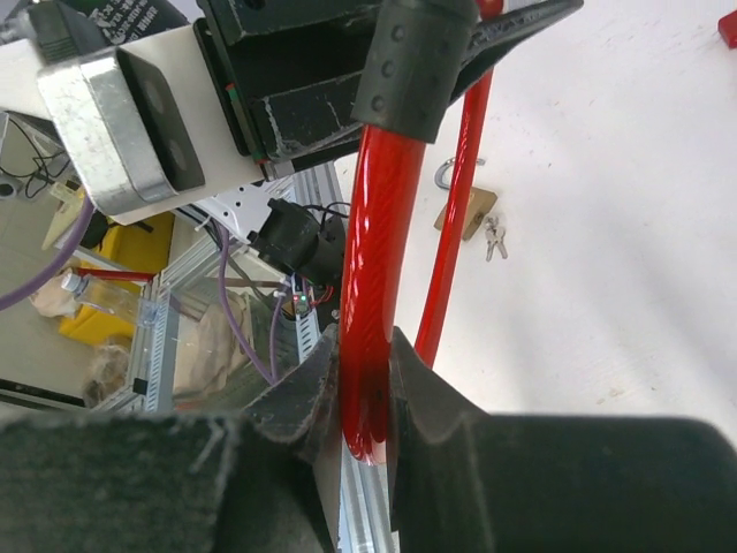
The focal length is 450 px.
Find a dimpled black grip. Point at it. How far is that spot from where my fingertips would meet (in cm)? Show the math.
Where the fingertips would meet: at (365, 333), depth ≈ 14.9 cm
Dimpled black grip: at (423, 35), depth ≈ 8.3 cm
Ahead = object depth - fingertip depth = 8.3 - 14.9 = -6.6 cm
Right of the fingertips ≈ 1.1 cm
Down from the fingertips ≈ -6.3 cm
Straight-line distance = √(ahead² + right² + down²) = √((-6.6)² + 1.1² + (-6.3)²) = 9.2 cm
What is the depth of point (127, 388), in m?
0.85
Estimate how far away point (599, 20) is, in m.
0.57
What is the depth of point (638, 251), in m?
0.41
